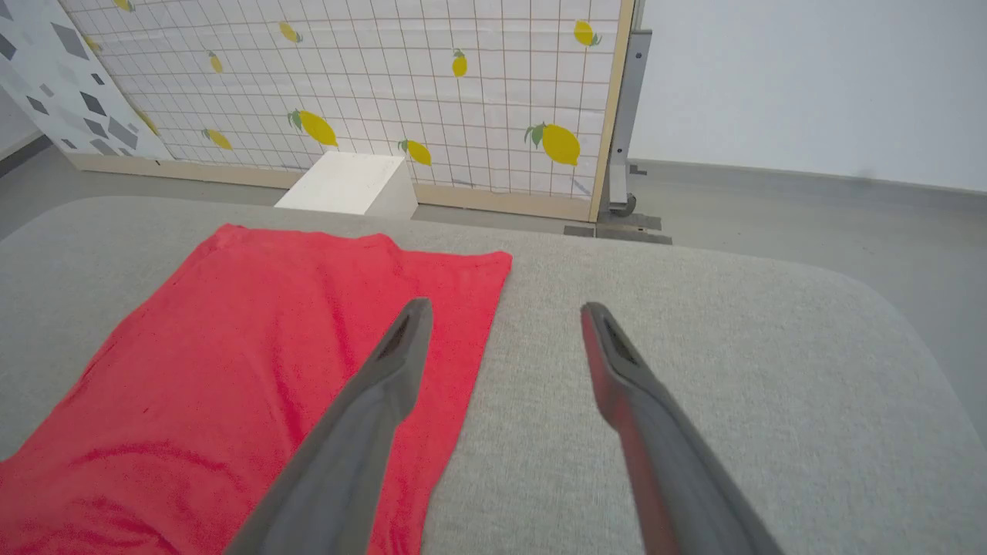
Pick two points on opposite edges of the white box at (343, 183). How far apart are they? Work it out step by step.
Physical size ~ 26.9 cm
Opposite edges: (298, 180), (413, 188)
Size in the image = sqrt((413 - 298)**2 + (188 - 180)**2) = 115 px
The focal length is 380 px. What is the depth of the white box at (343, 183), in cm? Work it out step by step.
Depth = focal length * physical size / size in the image = 380 * 26.9 / 115 = 88.9 cm
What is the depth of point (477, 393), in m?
0.27
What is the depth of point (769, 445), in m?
0.24
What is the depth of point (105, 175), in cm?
127.4
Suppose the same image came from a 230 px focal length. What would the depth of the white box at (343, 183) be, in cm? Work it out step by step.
Depth = focal length * physical size / size in the image = 230 * 26.9 / 115 = 53.8 cm
